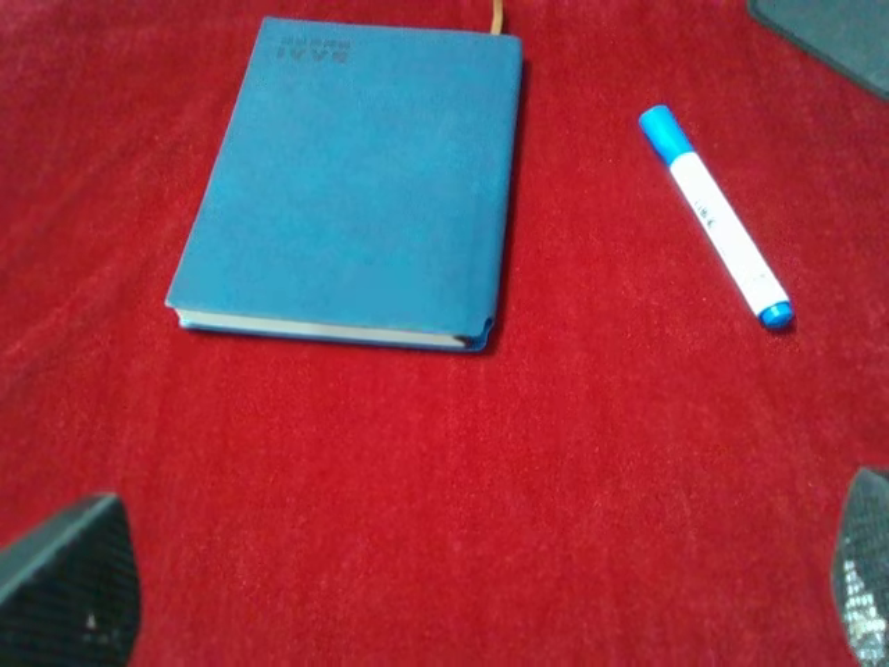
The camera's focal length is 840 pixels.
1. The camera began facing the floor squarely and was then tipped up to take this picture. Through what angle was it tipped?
About 32°
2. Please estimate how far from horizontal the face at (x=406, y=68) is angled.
About 1°
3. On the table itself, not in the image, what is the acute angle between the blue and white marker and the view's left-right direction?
About 73°
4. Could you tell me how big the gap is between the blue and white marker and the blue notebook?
About 2.6 inches
